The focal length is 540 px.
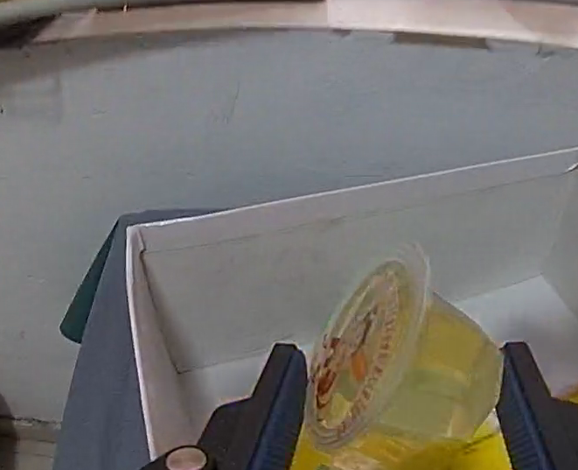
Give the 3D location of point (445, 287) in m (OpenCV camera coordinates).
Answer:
(0.104, 0.036, 0.347)

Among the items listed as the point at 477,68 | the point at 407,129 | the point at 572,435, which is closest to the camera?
the point at 572,435

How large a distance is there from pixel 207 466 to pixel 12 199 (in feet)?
1.826

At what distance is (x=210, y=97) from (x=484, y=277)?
28.6 centimetres

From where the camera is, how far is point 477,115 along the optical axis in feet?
1.571

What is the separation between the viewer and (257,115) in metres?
0.486

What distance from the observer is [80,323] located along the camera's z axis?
59.4 cm

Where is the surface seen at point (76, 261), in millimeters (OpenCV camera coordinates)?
(-252, 31, 599)

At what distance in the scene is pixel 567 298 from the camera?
35.4cm

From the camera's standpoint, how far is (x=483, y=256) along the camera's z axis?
0.337 meters

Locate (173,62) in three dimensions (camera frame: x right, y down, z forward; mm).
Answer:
(-107, -150, 455)

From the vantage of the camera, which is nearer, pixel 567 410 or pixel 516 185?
pixel 567 410

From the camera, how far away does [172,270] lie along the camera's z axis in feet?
0.904

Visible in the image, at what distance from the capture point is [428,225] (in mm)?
302

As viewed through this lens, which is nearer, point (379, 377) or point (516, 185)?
point (379, 377)

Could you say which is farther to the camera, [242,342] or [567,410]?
[242,342]

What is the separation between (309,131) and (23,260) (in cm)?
38.4

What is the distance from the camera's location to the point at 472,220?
1.024 ft

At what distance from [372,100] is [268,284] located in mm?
245

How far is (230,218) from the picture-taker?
0.867 feet

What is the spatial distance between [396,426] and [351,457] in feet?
0.484

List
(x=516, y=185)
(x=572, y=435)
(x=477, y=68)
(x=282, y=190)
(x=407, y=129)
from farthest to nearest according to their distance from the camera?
(x=282, y=190) > (x=407, y=129) > (x=477, y=68) > (x=516, y=185) > (x=572, y=435)

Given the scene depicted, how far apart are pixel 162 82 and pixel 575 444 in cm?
45.6
